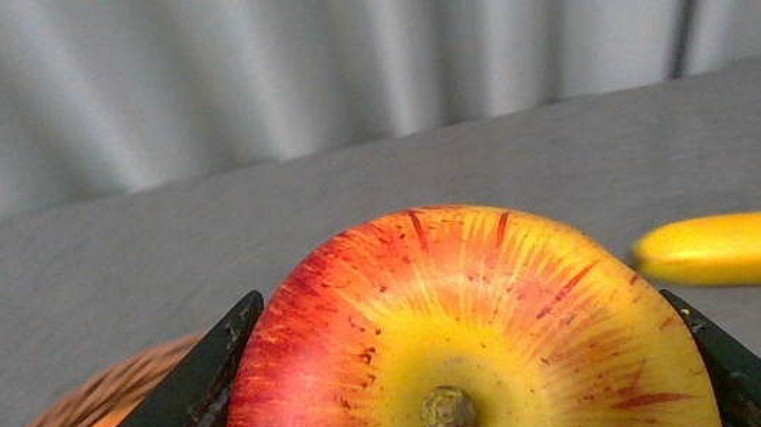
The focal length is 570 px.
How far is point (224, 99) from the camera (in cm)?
47.5
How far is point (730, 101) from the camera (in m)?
0.47
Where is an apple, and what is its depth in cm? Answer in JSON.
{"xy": [459, 358], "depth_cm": 7.1}
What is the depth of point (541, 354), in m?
0.07
